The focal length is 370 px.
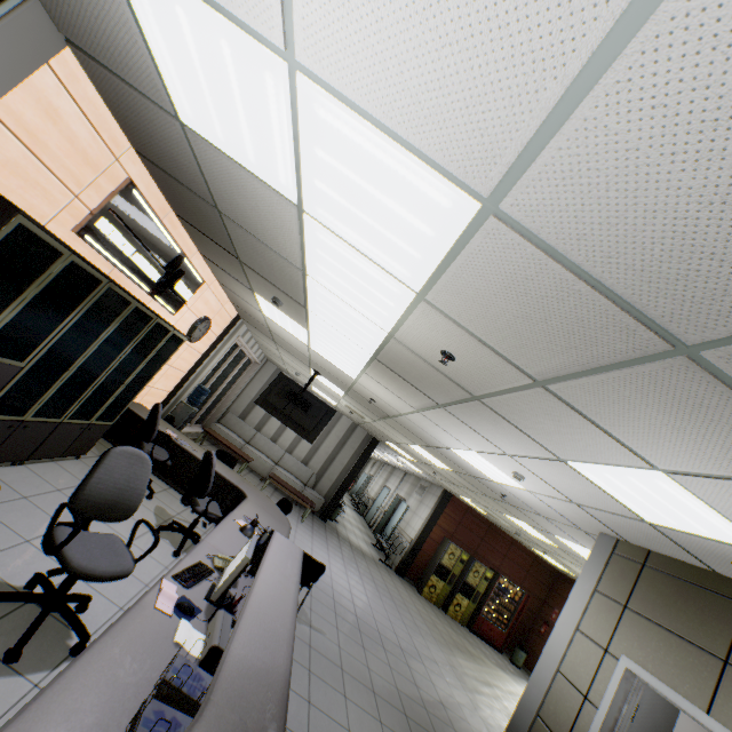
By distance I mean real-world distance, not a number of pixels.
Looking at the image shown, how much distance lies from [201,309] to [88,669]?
5805mm

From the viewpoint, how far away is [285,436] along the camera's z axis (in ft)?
41.9

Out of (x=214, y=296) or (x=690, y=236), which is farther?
(x=214, y=296)

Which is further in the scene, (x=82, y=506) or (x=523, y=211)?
(x=82, y=506)

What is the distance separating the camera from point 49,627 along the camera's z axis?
2594 mm

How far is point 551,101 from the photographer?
3.43 ft

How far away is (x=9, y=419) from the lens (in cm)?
346

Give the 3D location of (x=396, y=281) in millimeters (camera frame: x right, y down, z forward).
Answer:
(207, -574, 2498)

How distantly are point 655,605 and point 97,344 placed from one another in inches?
251

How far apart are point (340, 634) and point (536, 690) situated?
2702 millimetres

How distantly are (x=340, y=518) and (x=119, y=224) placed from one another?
13.8 metres

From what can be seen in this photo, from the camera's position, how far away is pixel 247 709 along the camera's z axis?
1358 millimetres

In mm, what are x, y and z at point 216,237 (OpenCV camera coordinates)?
(-1709, -1474, 4191)

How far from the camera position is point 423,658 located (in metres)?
6.89

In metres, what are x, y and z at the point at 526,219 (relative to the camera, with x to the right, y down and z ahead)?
(0.63, -0.57, 1.43)

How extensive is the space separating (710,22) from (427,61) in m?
0.71

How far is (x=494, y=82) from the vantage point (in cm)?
110

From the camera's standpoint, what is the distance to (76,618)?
8.45ft

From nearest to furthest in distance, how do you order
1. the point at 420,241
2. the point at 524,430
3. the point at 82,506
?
the point at 420,241 → the point at 82,506 → the point at 524,430

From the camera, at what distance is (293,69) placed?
153cm

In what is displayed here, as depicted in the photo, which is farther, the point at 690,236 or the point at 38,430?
the point at 38,430

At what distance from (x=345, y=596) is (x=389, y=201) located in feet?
24.8

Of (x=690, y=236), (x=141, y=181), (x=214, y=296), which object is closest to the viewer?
(x=690, y=236)
